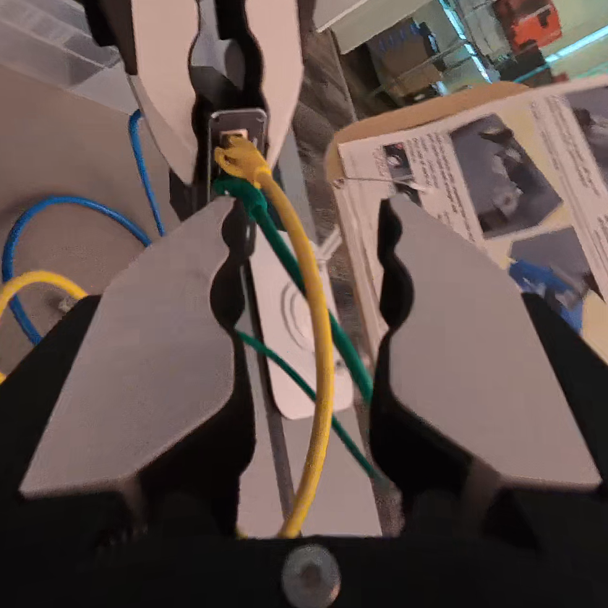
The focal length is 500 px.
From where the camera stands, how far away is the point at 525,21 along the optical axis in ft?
11.470

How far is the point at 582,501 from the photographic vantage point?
0.212 feet

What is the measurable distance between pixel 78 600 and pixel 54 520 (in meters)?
0.013

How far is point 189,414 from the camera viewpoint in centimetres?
7.5

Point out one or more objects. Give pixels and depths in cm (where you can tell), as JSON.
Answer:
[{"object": "switch", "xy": [239, 122], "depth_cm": 21.1}, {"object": "green cord", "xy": [290, 273]}, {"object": "yellow cord", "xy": [319, 312]}]

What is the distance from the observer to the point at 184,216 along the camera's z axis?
0.864 feet

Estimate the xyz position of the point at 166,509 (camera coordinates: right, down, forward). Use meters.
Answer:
(-0.016, 0.023, 0.064)

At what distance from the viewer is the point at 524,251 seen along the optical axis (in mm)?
452

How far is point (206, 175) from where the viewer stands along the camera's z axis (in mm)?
222

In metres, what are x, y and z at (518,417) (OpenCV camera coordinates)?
(0.031, 0.015, 0.073)

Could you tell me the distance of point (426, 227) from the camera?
4.40 inches

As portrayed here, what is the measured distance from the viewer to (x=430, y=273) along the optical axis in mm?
99
